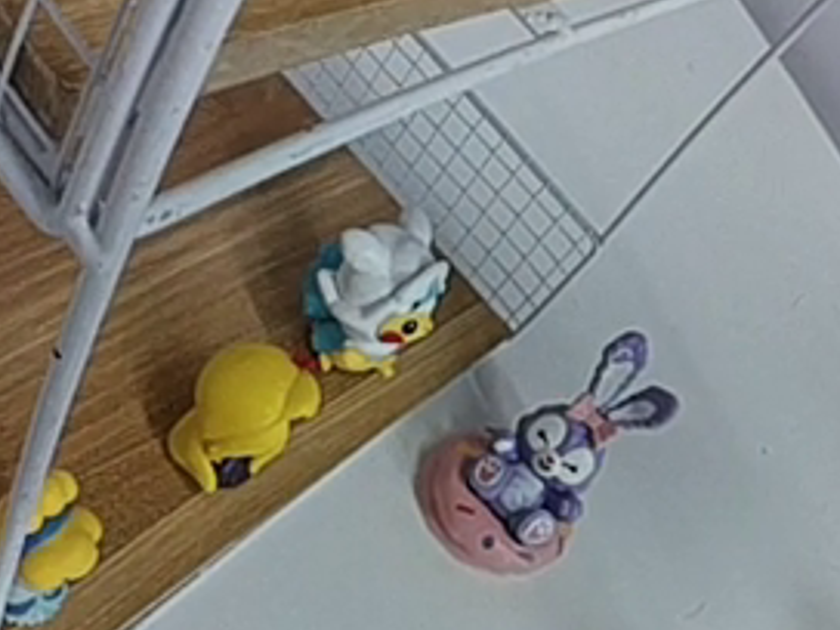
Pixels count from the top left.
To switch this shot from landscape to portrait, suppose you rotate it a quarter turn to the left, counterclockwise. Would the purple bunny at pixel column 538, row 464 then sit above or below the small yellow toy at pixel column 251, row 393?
Above.
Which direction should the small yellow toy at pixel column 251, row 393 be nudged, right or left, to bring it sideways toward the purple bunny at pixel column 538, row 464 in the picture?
Right.
